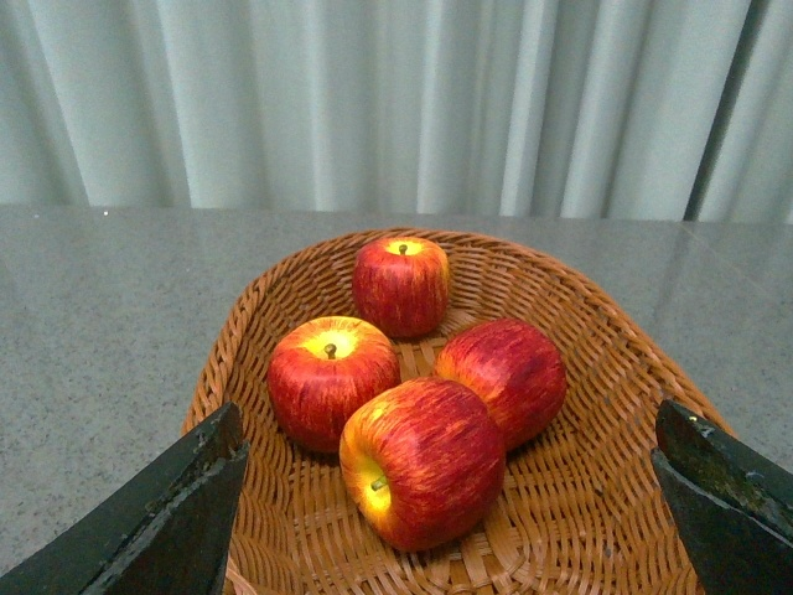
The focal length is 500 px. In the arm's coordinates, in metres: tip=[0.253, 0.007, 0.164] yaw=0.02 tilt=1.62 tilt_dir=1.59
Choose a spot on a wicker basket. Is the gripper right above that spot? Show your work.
Wicker basket: pixel (594, 496)
Where the gripper would land: below the picture
Offset right in the picture ≈ 0.095 m
Offset up in the picture ≈ 0.096 m
Picture right, in the arm's axes = (cos(yaw), sin(yaw)) = (cos(0.02), sin(0.02)) = (1.000, 0.020)
Picture up, in the arm's axes = (-sin(yaw), cos(yaw)) = (-0.020, 1.000)
Move = offset right × picture right + offset up × picture up = 0.095 × (1.000, 0.020) + 0.096 × (-0.020, 1.000) = (0.093, 0.098) m
Goal = tip + move = (0.253, 0.007) + (0.093, 0.098) = (0.346, 0.105) m
Distance to move = √(0.093² + 0.098²) = 0.135 m
Lined up (within 0.02 m)? 0.135 ≥ 0.02, so no
